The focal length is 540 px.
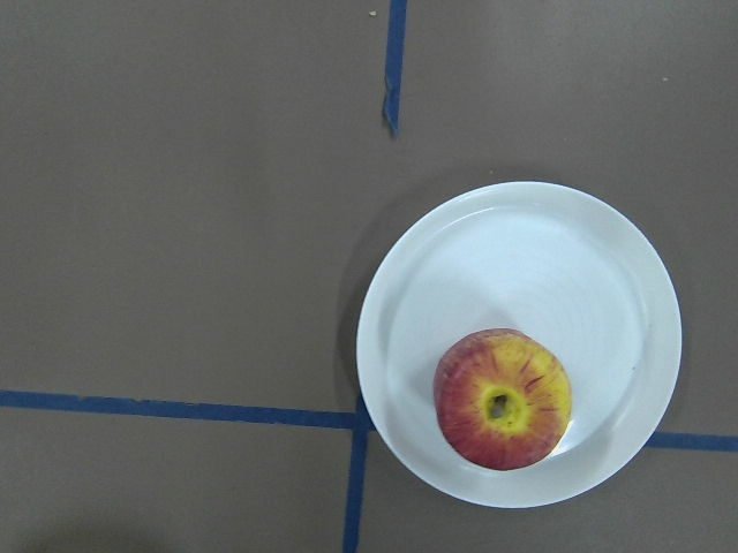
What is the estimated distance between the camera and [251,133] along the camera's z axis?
0.310 metres

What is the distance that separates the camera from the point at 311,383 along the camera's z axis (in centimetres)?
31.8

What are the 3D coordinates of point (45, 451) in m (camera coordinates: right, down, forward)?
(-0.191, 0.101, 0.315)

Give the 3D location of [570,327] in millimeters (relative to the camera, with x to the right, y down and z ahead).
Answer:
(119, 28, 317)

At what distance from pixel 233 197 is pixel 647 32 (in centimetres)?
26.3

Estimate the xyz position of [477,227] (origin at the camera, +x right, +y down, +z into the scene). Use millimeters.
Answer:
(63, -30, 311)

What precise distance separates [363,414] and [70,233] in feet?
0.657

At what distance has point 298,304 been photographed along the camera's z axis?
31.6 cm

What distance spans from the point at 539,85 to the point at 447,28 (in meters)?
0.063

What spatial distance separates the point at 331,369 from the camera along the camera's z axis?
0.318 m

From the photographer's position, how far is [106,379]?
314 millimetres

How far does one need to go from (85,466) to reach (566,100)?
1.169 feet

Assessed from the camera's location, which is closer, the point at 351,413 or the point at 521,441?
the point at 521,441

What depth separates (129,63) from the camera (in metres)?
0.306

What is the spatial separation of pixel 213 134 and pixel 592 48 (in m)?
0.227

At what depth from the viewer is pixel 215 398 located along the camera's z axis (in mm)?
317

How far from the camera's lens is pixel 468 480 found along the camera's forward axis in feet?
1.015

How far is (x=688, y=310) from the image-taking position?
12.77 inches

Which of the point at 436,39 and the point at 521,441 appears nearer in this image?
the point at 521,441

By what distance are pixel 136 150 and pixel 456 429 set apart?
0.769 ft
